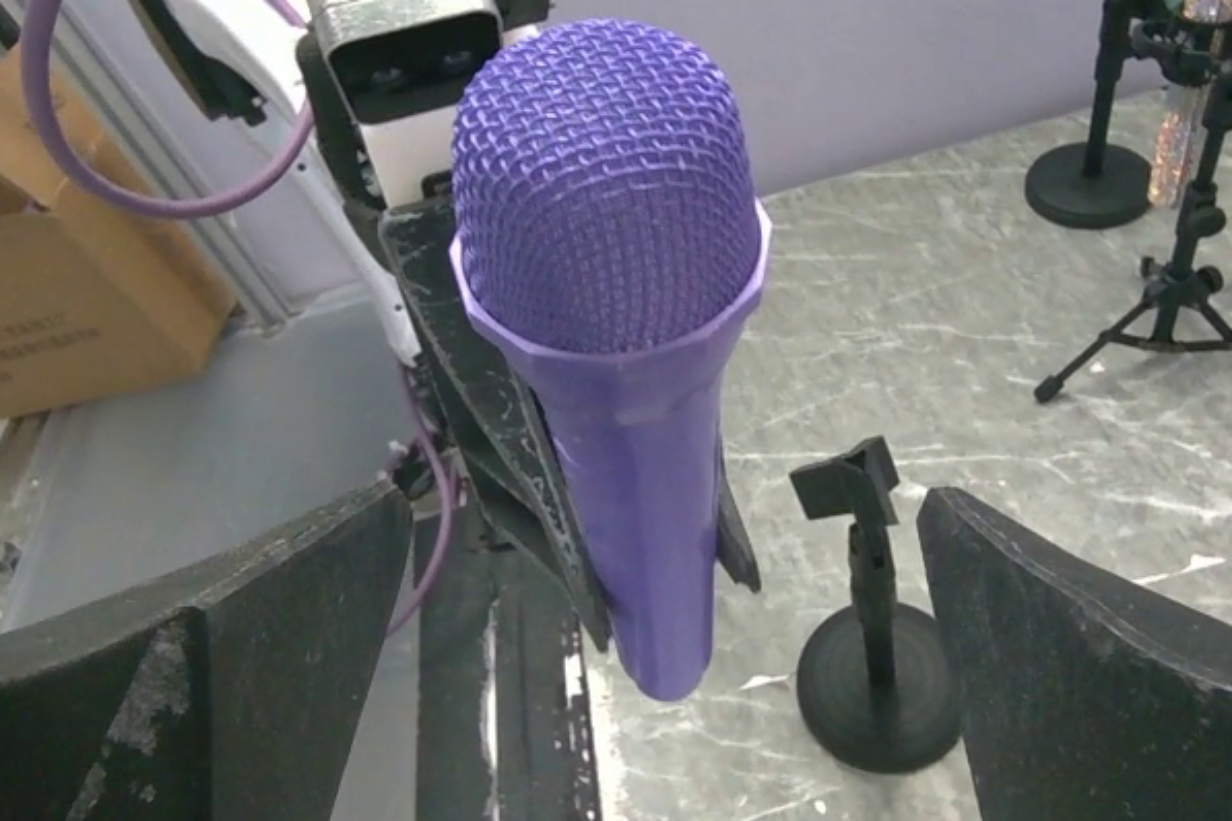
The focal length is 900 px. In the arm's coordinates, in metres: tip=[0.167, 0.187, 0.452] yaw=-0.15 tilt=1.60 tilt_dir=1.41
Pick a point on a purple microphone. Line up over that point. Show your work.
Purple microphone: at (609, 252)
Spot straight below the gripper: (660, 500)
Gap right in the image ≈ 0.004 m
Gap up in the image ≈ 0.007 m
Image right, in the arm's axes = (cos(yaw), sin(yaw)) = (cos(-0.15), sin(-0.15)) = (0.989, -0.149)
Image up, in the arm's axes = (-sin(yaw), cos(yaw)) = (0.149, 0.989)
Move = gap right · image right + gap up · image up = 0.004 · (0.989, -0.149) + 0.007 · (0.149, 0.989) = (0.005, 0.006) m
Target = tip + move = (0.167, 0.187) + (0.005, 0.006) = (0.172, 0.193) m
Length of the move = √(0.005² + 0.006²) = 0.008 m
Lined up before the move (within 0.02 m)? 0.008 < 0.02, so yes
